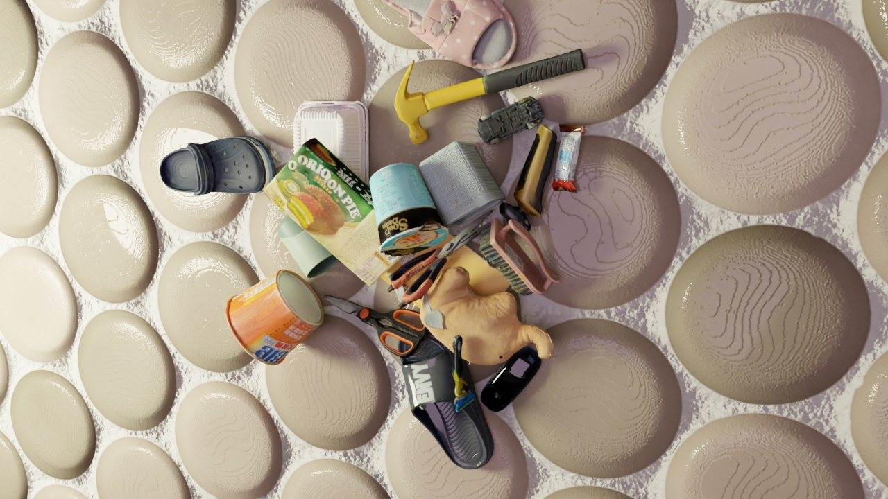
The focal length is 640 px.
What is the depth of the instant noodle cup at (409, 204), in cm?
98.2
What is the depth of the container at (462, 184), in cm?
101.1
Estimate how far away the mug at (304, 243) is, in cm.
113.2
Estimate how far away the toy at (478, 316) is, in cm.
102.9
